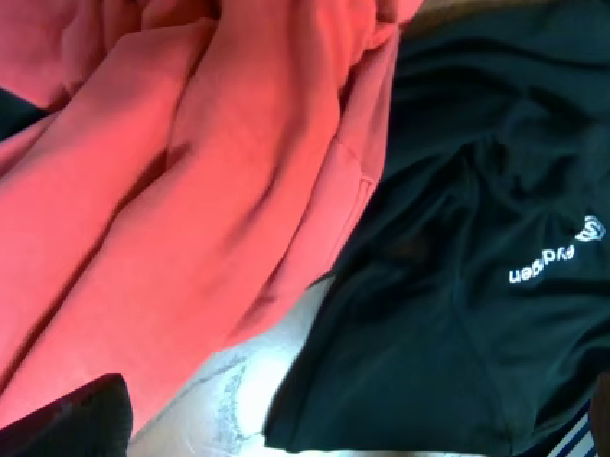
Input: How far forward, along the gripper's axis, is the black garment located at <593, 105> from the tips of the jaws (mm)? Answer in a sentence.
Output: The black garment located at <593, 105> lies ahead of the gripper tips, along the gripper axis, by 231 mm.
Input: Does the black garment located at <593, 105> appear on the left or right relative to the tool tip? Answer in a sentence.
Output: With respect to the fingers, the black garment located at <593, 105> is located on the right.
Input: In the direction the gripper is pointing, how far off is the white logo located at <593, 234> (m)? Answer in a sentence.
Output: Moving straight along its axis, the tool tip reaches the level of the white logo located at <593, 234> after 0.216 m.
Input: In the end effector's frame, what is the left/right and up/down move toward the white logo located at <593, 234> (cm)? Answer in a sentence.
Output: Move the gripper 15.8 cm to the right and 5.5 cm down.
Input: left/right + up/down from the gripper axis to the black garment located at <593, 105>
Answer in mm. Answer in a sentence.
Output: It's 148 mm to the right and 26 mm up in the gripper's frame.
